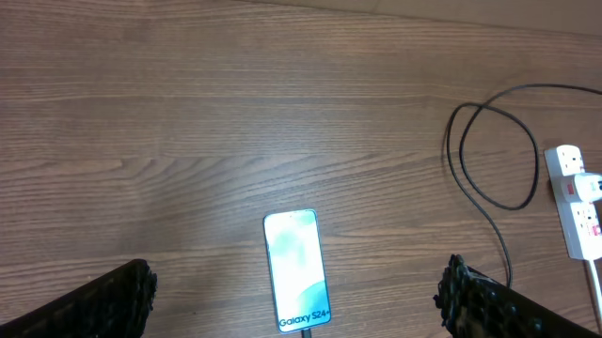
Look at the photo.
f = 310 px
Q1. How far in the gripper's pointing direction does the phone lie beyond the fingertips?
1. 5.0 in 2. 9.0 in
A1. 2. 9.0 in

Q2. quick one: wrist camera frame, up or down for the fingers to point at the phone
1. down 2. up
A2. 1. down

